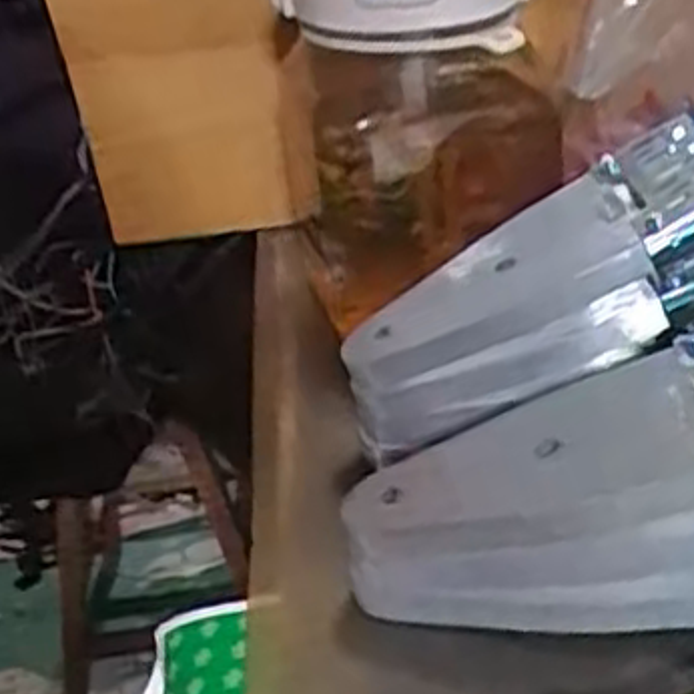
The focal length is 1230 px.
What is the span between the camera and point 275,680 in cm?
38.5

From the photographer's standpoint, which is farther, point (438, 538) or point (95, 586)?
point (95, 586)

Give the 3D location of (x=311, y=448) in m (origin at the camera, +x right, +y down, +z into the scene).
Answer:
(-0.014, 0.041, 0.501)

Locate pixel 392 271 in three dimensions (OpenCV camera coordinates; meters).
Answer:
(0.021, -0.034, 0.570)

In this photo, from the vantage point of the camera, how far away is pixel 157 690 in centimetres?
41.6

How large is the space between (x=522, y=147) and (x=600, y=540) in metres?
0.251

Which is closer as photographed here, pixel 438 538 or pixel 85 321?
pixel 438 538

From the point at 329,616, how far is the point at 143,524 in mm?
1408

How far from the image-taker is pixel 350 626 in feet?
1.325

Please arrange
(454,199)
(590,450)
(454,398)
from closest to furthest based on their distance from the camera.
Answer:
(590,450) < (454,398) < (454,199)

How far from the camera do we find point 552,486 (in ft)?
1.155

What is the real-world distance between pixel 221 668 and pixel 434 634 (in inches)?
2.73

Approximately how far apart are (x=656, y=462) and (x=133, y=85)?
443 mm

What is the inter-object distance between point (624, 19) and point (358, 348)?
18.0cm

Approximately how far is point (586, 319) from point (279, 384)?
0.162 metres

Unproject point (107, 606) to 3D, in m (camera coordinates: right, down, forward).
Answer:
(-0.318, 0.348, 1.666)

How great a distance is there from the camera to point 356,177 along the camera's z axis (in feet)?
1.771

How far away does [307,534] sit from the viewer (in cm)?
45.5

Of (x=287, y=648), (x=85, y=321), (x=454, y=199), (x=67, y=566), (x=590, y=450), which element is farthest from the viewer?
(x=67, y=566)

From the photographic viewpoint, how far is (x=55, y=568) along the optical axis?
1676 millimetres

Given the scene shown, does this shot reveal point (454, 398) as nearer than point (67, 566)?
Yes

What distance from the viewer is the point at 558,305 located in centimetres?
43.3

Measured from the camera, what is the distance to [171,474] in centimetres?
168.9
